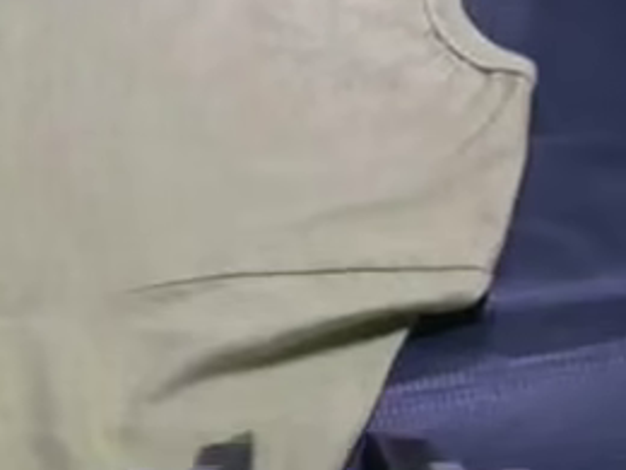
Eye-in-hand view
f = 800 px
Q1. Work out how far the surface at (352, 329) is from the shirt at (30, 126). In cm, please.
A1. 18.8 cm.

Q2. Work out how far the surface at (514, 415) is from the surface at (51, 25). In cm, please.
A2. 31.7 cm.

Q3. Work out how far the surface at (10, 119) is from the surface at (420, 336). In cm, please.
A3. 21.9 cm.

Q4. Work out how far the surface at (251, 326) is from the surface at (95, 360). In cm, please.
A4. 5.2 cm.

